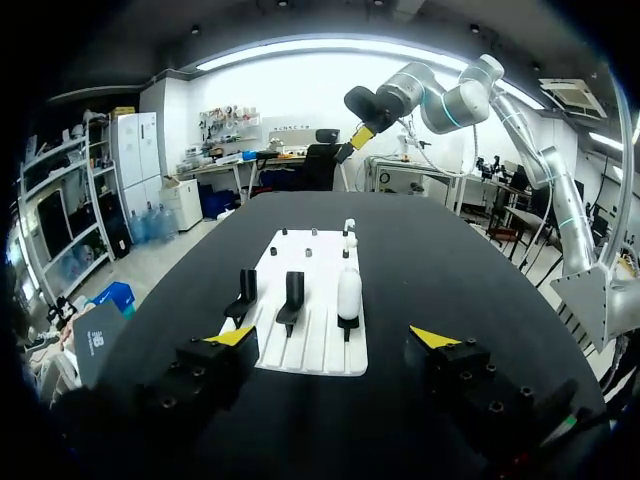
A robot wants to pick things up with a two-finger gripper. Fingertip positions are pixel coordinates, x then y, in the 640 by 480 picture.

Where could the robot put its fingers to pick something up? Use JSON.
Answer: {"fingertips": [[276, 308], [312, 310]]}

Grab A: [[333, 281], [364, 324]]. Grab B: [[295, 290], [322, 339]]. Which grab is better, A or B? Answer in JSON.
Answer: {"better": "A", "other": "misses"}

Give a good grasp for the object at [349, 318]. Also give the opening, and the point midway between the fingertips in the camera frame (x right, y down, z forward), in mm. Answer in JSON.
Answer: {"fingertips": [[326, 304], [371, 304]], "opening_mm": 44, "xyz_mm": [14, 52, 200]}

